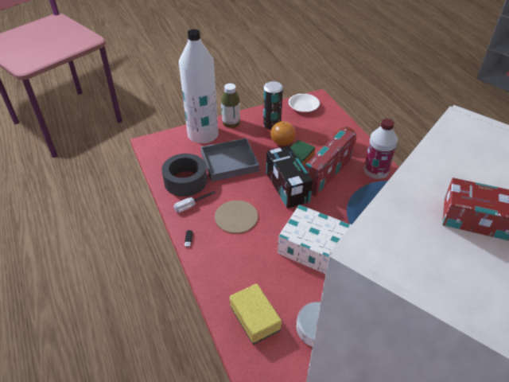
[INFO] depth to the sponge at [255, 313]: 93cm.
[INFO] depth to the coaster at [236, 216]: 116cm.
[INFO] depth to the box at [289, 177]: 115cm.
